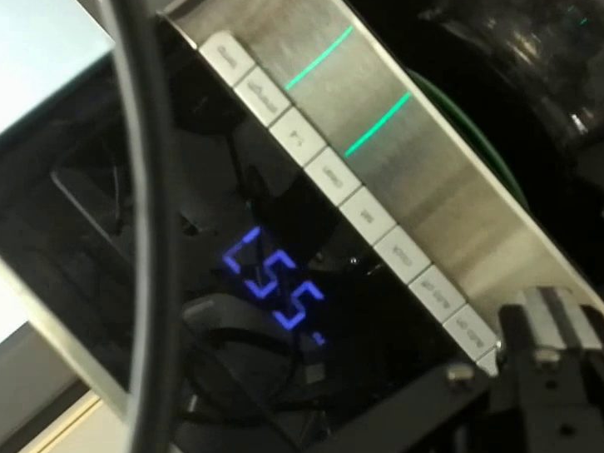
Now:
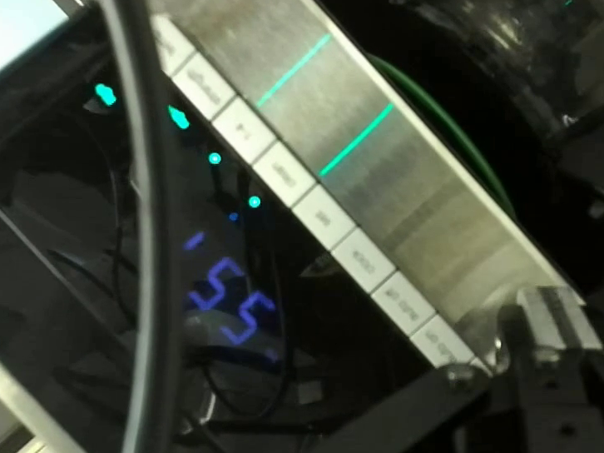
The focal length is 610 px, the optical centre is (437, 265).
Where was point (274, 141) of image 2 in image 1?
[324, 148]
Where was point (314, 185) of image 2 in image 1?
[359, 187]
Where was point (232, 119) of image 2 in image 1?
[287, 126]
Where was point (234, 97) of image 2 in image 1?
[289, 106]
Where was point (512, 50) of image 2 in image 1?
[531, 63]
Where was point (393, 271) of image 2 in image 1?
[429, 265]
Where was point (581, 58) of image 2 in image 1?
[594, 72]
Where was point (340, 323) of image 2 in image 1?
[380, 310]
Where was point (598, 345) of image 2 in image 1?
on the gripper
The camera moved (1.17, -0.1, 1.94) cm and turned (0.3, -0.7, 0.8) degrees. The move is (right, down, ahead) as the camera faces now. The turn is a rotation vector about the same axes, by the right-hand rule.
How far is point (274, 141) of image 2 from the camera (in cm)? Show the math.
Match in image 1: (324, 148)
Lens distortion: small
Without the rotation = (324, 148) rotated by (-0.3, 0.7, -0.8) degrees = (330, 153)
Shift in x = 330 - 274 = 56 px
Pixels from centre = 330 - 437 = -107 px
Depth = (focal length · move right - pixels from centre · move ahead) / shift = (610 · 1.17 - (-107) · 1.94) / 56 = (713.7 - (-207.58)) / 56 = 921.28 / 56 = 16.5 cm
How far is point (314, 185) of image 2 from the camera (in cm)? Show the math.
Match in image 1: (359, 187)
Lens distortion: small
Without the rotation = (359, 187) rotated by (-0.3, 0.7, -0.8) degrees = (366, 191)
Shift in x = 366 - 314 = 52 px
Pixels from centre = 366 - 437 = -71 px
Depth = (focal length · move right - pixels from centre · move ahead) / shift = (610 · 1.17 - (-71) · 1.94) / 52 = (713.7 - (-137.74)) / 52 = 851.44 / 52 = 16.4 cm
